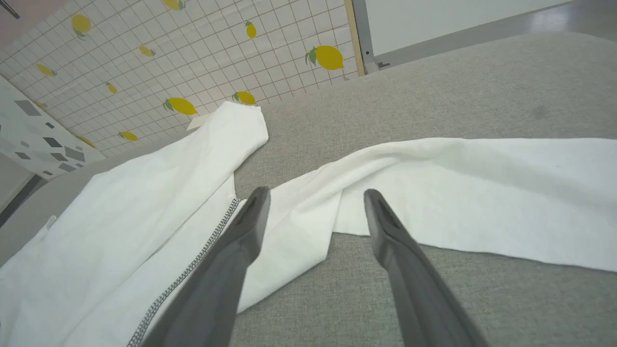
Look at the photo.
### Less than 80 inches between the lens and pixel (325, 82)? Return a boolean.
true

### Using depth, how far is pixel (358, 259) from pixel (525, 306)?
3.8 inches

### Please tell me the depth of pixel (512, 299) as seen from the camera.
5.1 inches

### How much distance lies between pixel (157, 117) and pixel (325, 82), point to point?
27.3 inches

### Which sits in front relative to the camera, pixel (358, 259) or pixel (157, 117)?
pixel (358, 259)

